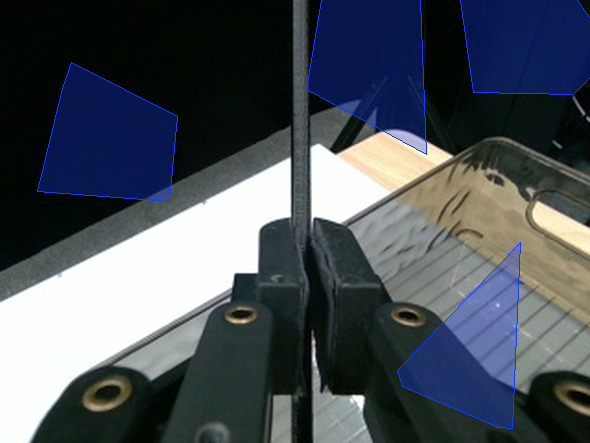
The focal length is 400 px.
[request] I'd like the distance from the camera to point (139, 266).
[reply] 11.4 inches.
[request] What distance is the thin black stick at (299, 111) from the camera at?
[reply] 4.3 inches.
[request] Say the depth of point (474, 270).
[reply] 10.5 inches.
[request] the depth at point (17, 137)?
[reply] 37.0 inches.
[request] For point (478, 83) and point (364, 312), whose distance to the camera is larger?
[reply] Point (478, 83).
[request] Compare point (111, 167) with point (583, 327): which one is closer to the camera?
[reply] Point (583, 327).
